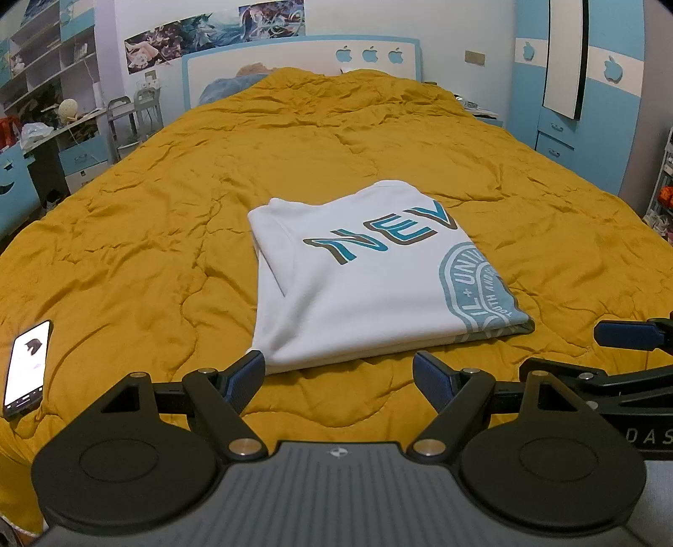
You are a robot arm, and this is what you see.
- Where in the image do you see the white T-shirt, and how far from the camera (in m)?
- (362, 286), 0.269 m
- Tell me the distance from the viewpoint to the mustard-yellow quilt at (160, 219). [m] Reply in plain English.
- About 0.479 m.
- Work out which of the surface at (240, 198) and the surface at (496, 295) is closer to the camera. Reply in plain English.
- That's the surface at (496, 295).
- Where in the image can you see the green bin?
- I don't see a green bin.
